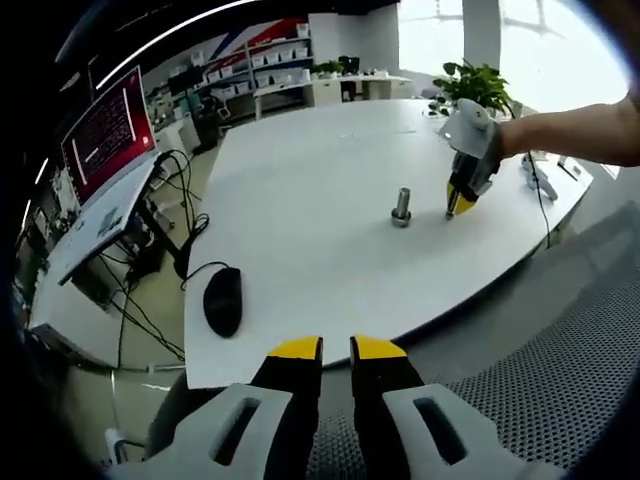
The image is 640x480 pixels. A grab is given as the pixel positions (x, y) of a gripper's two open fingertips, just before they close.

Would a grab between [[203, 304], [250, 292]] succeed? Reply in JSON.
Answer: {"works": true}

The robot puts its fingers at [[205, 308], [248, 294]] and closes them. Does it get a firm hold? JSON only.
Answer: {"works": true}

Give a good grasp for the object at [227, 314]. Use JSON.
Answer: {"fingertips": [[203, 326], [250, 318]]}

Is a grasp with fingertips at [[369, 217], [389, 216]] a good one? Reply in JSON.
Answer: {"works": false, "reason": "misses"}

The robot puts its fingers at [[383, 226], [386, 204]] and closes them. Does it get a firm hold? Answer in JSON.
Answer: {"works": false, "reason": "misses"}

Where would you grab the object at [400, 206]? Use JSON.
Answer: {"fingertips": [[392, 205], [412, 206]]}

